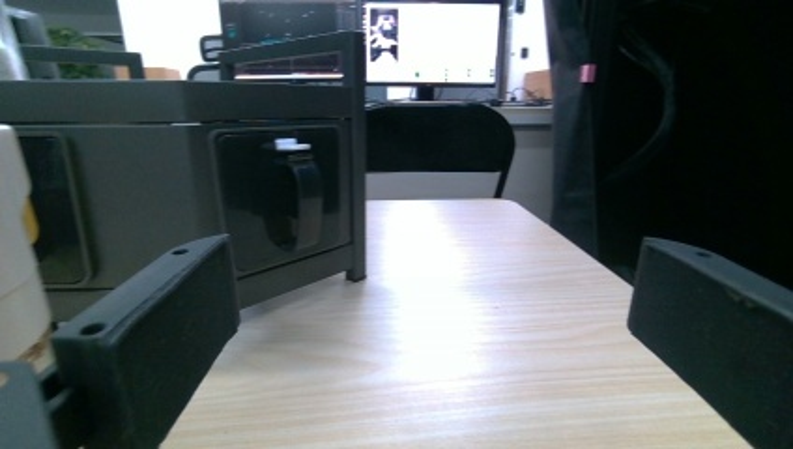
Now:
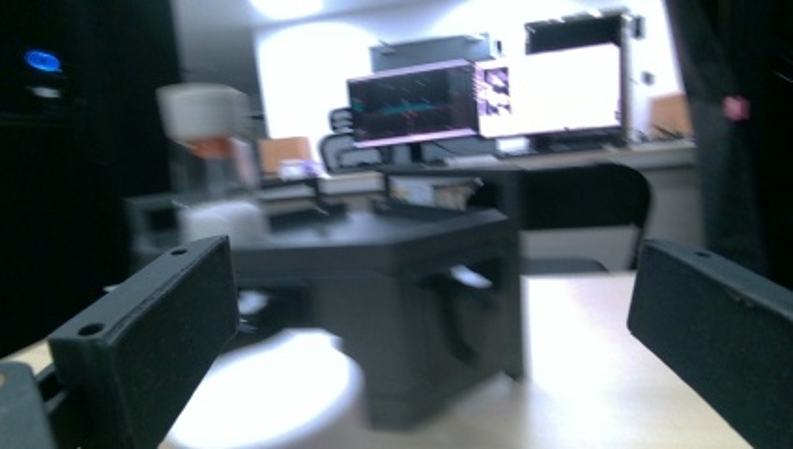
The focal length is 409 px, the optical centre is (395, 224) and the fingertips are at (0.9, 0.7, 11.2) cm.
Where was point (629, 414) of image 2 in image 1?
[471, 303]
